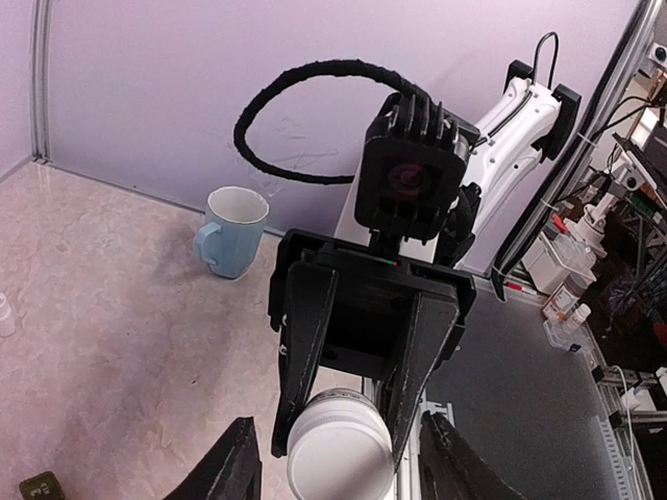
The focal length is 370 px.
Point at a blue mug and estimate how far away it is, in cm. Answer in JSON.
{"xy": [225, 229], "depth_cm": 44.2}
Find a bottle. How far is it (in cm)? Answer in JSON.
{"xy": [568, 294], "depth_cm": 64.7}
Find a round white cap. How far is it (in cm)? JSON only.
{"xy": [341, 458], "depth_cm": 8.6}
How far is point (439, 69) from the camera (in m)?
0.513
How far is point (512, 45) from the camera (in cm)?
47.3
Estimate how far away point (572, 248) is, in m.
0.722
